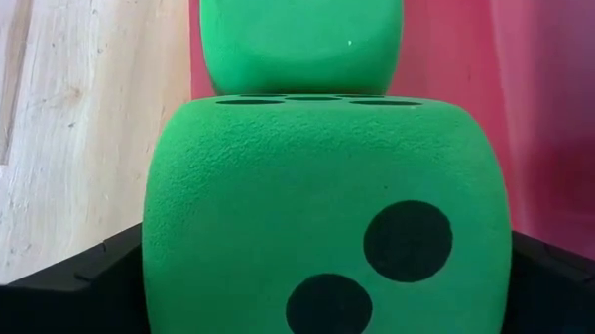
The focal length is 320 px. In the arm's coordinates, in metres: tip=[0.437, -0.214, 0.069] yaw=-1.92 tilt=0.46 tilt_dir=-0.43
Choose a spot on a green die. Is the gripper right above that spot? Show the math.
Green die: pixel (325, 215)
Where the gripper would land: (313, 214)
Offset right in the picture ≈ -0.004 m
Offset up in the picture ≈ 0.003 m
Picture right, in the arm's axes = (cos(yaw), sin(yaw)) = (cos(-1.92), sin(-1.92)) = (-0.342, -0.940)
Picture up, in the arm's axes = (-sin(yaw), cos(yaw)) = (0.940, -0.342)
Move = offset right × picture right + offset up × picture up = -0.004 × (-0.342, -0.940) + 0.003 × (0.940, -0.342) = (0.004, 0.003) m
Target = tip + move = (0.437, -0.214) + (0.004, 0.003) = (0.441, -0.211) m
Distance to move = √(0.004² + 0.003²) = 0.005 m
Lined up (within 0.02 m)? 0.005 < 0.02, so yes
